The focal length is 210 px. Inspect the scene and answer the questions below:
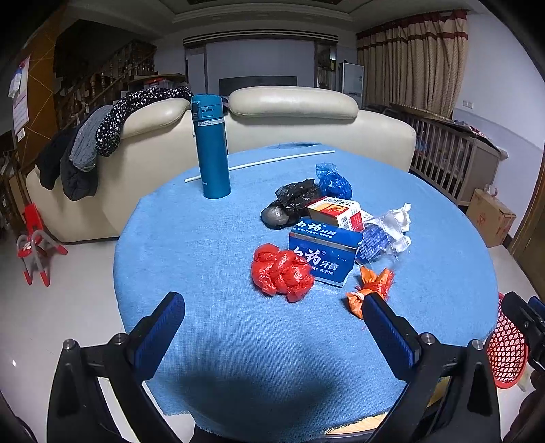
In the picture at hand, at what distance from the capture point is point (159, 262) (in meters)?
0.29

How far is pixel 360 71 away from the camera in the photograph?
10.126 ft

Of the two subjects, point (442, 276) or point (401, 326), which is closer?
point (401, 326)

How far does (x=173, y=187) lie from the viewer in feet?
1.65

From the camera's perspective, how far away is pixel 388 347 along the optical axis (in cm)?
7.4

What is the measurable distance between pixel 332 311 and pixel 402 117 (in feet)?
8.88

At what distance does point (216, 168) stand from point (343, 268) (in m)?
0.32

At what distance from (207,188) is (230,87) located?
434.7 cm

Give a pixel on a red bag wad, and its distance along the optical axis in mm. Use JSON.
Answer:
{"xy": [281, 273], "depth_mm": 231}

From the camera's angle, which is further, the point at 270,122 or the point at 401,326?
the point at 270,122

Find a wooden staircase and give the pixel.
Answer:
(102, 82)

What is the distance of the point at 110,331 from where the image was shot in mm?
715

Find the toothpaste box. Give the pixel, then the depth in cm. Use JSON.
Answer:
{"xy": [324, 252], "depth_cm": 24.7}

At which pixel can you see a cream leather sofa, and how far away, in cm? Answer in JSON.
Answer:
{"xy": [290, 116], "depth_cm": 70.6}

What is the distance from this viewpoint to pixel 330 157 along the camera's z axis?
687 mm

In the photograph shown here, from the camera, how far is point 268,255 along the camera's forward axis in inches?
9.50

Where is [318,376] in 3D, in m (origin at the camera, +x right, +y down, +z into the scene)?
(0.045, 0.136, 0.165)

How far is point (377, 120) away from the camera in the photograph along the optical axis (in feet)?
2.40

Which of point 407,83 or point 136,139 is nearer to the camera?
point 136,139

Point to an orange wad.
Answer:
(371, 290)

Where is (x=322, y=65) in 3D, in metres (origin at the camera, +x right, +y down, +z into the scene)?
(1.099, -3.694, 3.369)

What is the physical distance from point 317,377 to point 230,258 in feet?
0.65
